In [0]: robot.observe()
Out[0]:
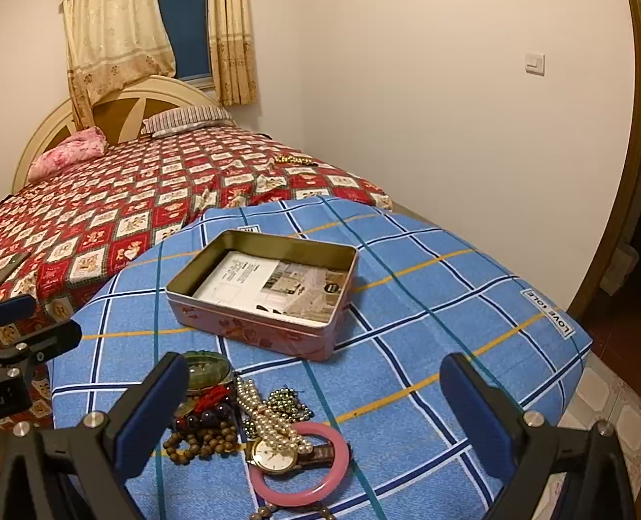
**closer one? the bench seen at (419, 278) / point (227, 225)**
bench seen at (419, 278)

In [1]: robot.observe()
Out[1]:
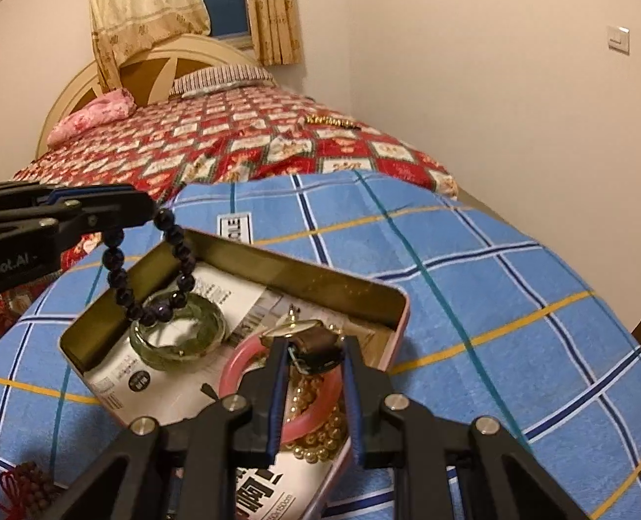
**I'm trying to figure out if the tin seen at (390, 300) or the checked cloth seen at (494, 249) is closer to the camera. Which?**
tin

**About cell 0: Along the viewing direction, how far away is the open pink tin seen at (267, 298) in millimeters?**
367

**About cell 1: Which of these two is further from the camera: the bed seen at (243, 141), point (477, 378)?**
bed seen at (243, 141)

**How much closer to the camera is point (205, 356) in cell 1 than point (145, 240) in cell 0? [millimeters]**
326

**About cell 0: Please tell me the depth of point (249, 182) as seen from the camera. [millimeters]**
698

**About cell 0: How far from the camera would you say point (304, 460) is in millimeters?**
189

